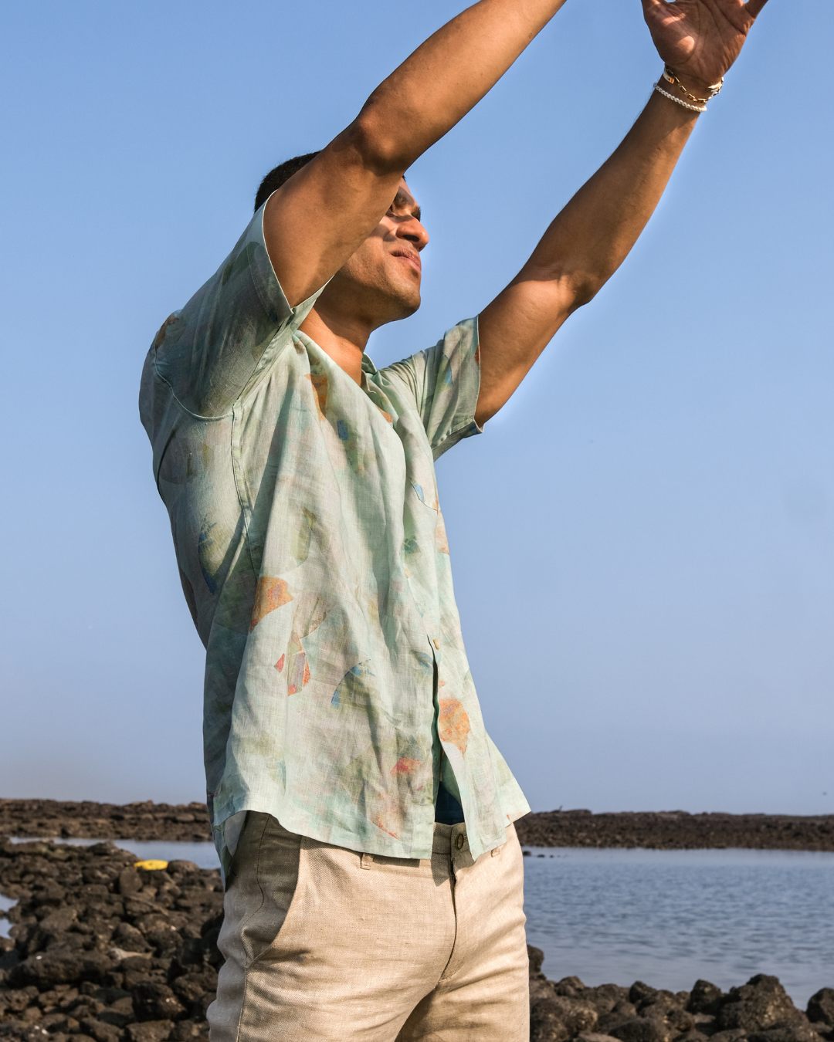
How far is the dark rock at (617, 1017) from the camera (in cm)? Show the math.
Edges: (597, 1029), (634, 1005)
Actual size ≈ 18.5 cm
Size in pixels = √((634 - 597)² + (1029 - 1005)²) = 44 px
Focal length ≈ 1070 px
Distance from the camera = focal length · actual size / size in pixels = 1070 · 18.5 / 44 = 449.9 cm
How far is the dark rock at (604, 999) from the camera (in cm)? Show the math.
Edges: (581, 996), (628, 995)
Actual size ≈ 21.5 cm
Size in pixels = √((628 - 581)² + (996 - 995)²) = 47 px
Distance from the camera = focal length · actual size / size in pixels = 1070 · 21.5 / 47 = 489.5 cm
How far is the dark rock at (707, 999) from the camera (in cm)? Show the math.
Edges: (706, 980), (695, 1014)
Actual size ≈ 15.7 cm
Size in pixels = √((706 - 695)² + (1014 - 980)²) = 36 px
Distance from the camera = focal length · actual size / size in pixels = 1070 · 15.7 / 36 = 466.6 cm
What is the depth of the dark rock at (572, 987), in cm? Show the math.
Edges: (553, 987), (587, 987)
Actual size ≈ 15.7 cm
Size in pixels = 587 - 553 = 34 px
Distance from the camera = focal length · actual size / size in pixels = 1070 · 15.7 / 34 = 494.1 cm
